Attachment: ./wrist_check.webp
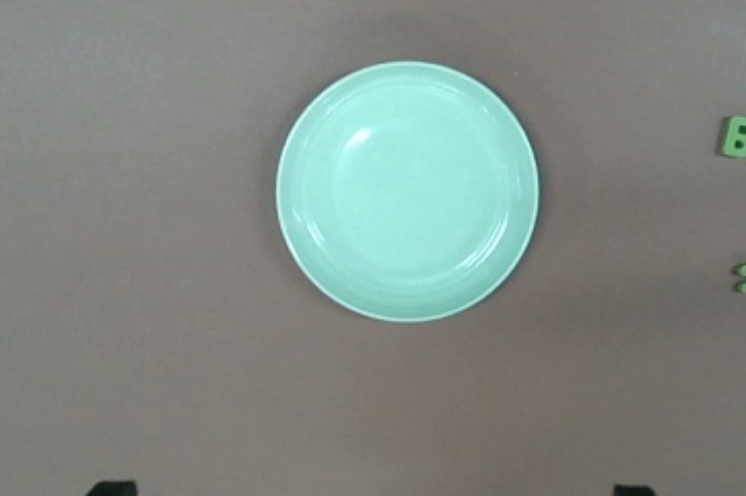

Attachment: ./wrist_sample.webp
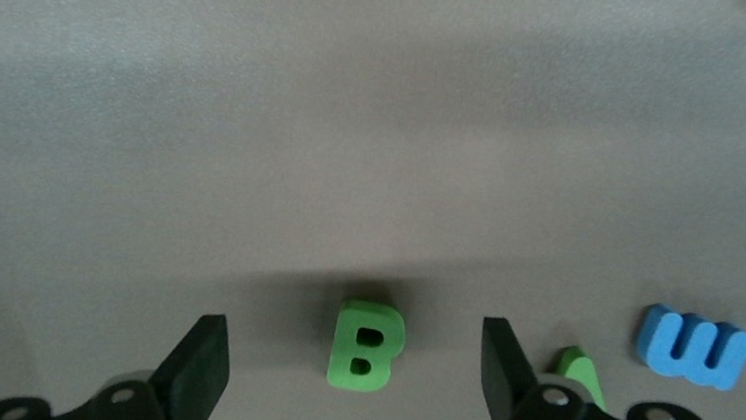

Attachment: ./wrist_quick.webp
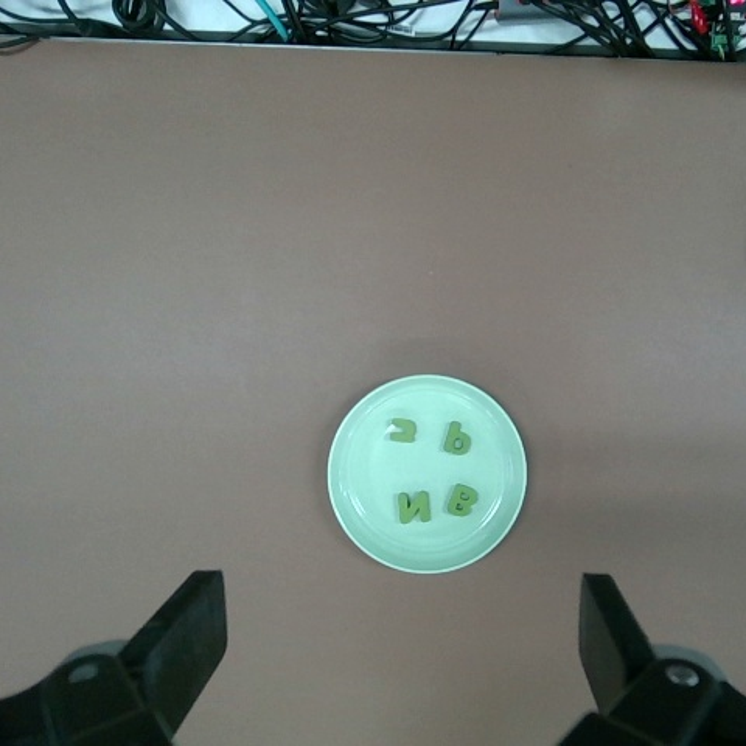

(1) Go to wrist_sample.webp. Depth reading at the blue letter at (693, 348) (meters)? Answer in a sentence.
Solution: It's roughly 0.184 m from the lens.
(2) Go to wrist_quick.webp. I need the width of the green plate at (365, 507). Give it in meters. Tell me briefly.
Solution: Roughly 0.202 m.
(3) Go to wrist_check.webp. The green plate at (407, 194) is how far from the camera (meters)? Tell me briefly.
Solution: Depth: 0.631 m.
